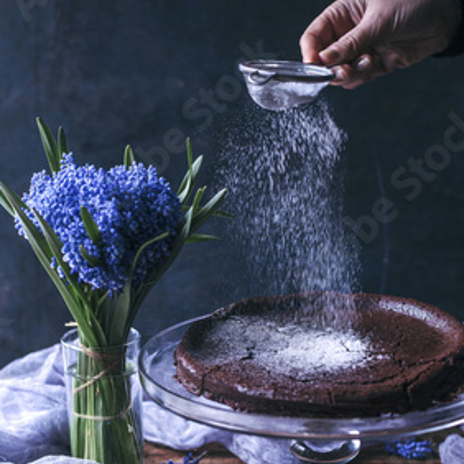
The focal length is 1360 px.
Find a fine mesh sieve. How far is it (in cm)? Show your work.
Location: (283, 83)
Opposite edges: (245, 81), (328, 83)
Span in the image = √((328 - 245)² + (83 - 81)²) = 83 px
Physical span ≈ 6.9 cm
Distance from the camera = focal length · physical span / span in the image = 1360 · 6.9 / 83 = 113.1 cm
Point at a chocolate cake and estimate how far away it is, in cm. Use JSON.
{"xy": [326, 357], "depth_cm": 108.6}
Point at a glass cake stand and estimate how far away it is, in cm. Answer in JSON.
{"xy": [324, 454], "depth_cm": 109.8}
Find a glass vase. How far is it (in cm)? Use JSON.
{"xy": [104, 402], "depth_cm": 112.9}
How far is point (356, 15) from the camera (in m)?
1.313
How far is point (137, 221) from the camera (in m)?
1.060
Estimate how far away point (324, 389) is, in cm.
100.4
